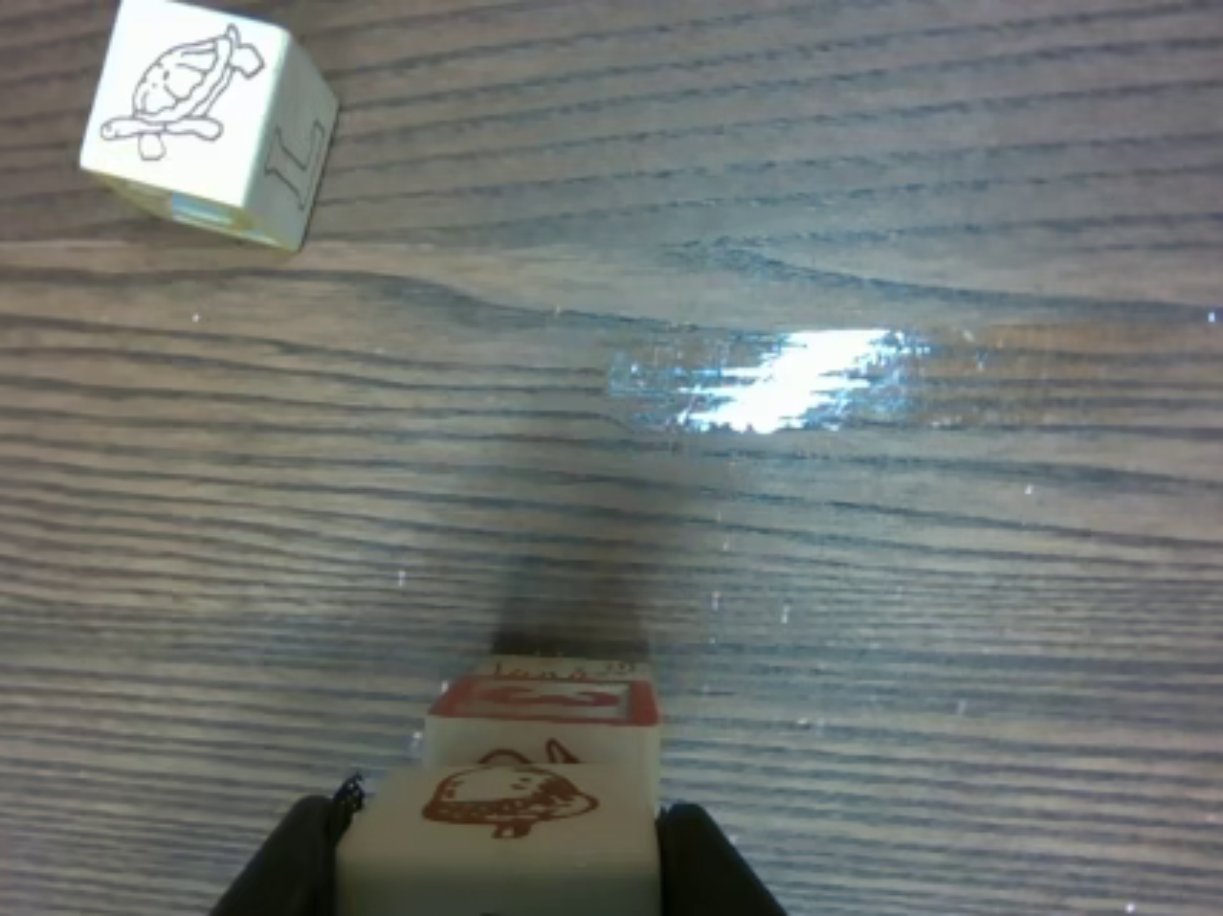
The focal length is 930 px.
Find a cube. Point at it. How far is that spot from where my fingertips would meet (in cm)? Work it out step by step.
Where the fingertips would meet: at (529, 855), depth ~ 9.5 cm
Cube: at (211, 124), depth ~ 15.2 cm
Ahead = object depth - fingertip depth = 15.2 - 9.5 = 5.7 cm
Right of the fingertips ~ -5.2 cm
Down from the fingertips ~ -9.9 cm
Straight-line distance = sqrt(ahead**2 + right**2 + down**2) = sqrt(5.7**2 + (-5.2)**2 + (-9.9)**2) = 12.6 cm
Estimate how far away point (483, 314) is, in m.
0.178
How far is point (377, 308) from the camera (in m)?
0.180
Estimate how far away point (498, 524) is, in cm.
17.7
